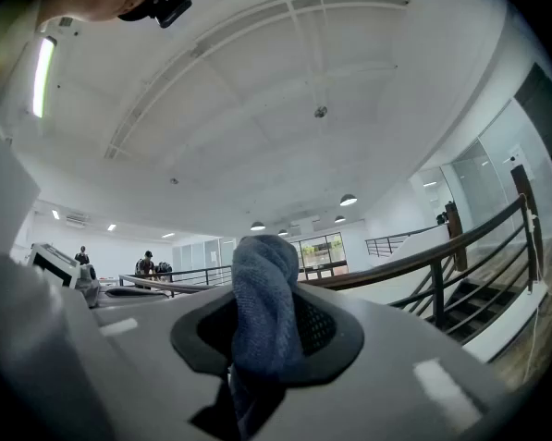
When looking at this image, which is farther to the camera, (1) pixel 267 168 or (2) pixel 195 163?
(1) pixel 267 168

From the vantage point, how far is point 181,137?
211.9cm

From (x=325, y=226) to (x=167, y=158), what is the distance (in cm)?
712.0

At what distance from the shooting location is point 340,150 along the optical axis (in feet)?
10.658

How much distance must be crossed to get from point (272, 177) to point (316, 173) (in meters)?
1.377

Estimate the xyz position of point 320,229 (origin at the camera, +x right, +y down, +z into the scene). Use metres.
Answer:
(2.401, 0.507, 7.364)

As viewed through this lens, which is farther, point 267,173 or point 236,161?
point 267,173

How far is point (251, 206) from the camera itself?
17.620 feet

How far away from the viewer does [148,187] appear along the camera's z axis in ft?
8.376

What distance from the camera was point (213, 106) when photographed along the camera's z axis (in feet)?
5.796

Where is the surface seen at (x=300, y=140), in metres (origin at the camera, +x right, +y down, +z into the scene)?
(0.577, -1.814, 2.891)

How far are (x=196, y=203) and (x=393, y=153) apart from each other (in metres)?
5.307

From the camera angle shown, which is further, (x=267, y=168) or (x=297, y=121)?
(x=267, y=168)

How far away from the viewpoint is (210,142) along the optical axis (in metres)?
2.447

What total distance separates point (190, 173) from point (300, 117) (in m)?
2.900

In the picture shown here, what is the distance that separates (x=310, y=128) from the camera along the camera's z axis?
2.601 meters

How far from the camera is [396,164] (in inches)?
96.04

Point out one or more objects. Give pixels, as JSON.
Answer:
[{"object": "cloth", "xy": [263, 305]}, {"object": "handrail", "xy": [417, 256]}]
